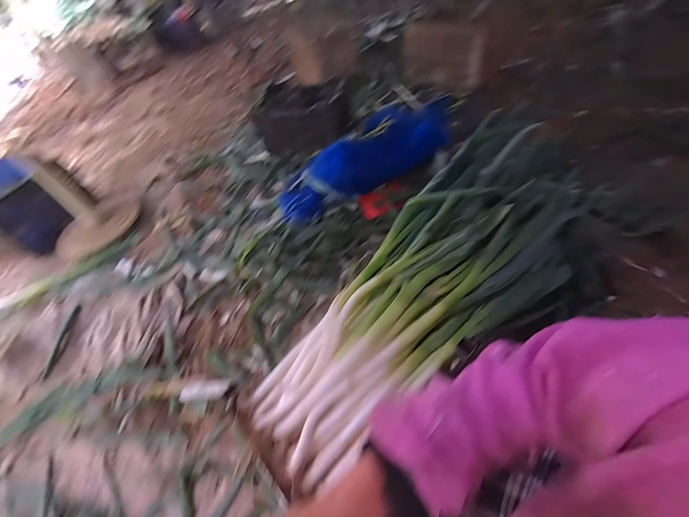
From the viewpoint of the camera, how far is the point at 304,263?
1.099 m

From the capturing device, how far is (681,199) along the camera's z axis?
1091 mm

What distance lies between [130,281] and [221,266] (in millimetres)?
393

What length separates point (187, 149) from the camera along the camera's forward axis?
6.488ft

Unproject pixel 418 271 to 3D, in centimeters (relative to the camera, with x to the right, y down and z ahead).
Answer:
(14.8, 2.7, 59.3)

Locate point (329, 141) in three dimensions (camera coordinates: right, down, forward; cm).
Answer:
(-8.3, -65.9, 166.8)

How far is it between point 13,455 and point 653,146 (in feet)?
8.415

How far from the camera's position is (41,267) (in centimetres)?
134.6

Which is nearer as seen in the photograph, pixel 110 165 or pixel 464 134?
pixel 464 134

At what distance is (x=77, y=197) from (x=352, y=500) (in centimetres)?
176.1

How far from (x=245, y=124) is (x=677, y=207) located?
6.563ft

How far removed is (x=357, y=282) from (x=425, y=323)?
0.524 ft

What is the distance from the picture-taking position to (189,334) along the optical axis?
1.050 metres

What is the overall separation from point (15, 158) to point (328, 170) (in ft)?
4.387

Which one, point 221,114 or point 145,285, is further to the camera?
point 221,114

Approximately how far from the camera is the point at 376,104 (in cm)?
184.2

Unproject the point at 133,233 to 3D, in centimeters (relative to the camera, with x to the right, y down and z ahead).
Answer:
(-99.3, -11.9, 138.9)

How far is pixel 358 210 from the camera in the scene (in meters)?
1.244

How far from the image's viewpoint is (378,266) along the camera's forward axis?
0.628 m

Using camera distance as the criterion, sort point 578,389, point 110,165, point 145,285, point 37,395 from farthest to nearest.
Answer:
1. point 110,165
2. point 145,285
3. point 37,395
4. point 578,389

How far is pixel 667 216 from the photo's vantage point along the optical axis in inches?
40.91

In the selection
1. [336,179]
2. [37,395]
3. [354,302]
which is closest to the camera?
[354,302]

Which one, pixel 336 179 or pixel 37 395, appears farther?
pixel 336 179
